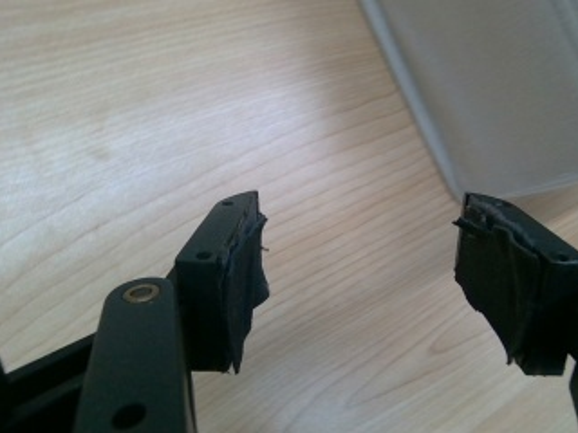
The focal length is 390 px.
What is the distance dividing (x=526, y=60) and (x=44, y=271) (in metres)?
0.20

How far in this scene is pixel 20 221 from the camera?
6.19 inches

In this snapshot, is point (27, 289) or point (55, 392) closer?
point (55, 392)

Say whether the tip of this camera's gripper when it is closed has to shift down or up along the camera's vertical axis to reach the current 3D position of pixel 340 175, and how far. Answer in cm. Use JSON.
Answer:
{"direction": "up", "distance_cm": 2.2}

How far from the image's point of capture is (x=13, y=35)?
16.3cm

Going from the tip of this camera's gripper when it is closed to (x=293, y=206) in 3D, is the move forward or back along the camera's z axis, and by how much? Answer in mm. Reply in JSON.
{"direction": "forward", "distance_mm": 72}

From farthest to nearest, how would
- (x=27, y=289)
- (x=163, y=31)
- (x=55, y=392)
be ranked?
(x=163, y=31)
(x=27, y=289)
(x=55, y=392)

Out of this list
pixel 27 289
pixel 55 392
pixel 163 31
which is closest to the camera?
pixel 55 392

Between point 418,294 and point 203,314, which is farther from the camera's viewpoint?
point 418,294

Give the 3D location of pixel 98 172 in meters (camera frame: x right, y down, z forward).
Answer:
(-0.077, -0.018, 0.165)

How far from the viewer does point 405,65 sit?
7.69 inches

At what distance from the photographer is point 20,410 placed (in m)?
0.06

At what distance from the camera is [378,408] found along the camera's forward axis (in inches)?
7.16

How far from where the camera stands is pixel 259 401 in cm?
17.0

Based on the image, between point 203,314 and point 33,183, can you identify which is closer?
point 203,314

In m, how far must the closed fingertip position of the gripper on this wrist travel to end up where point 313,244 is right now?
0.07

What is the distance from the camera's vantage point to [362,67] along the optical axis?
19.9 centimetres

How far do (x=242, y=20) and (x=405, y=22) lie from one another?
0.08 m

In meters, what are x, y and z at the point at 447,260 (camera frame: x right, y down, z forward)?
(0.083, 0.023, 0.199)

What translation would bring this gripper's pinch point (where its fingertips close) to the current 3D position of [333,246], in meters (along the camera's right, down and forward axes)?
(0.002, 0.012, 0.075)

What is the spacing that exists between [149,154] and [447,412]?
0.19 m

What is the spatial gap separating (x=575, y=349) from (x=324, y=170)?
13.3 centimetres

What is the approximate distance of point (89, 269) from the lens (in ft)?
0.53

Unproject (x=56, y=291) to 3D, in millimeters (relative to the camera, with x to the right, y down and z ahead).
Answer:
(-89, 29, 158)

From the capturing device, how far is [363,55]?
20.0cm

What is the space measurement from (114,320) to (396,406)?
0.16 m

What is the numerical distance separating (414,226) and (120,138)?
14.2cm
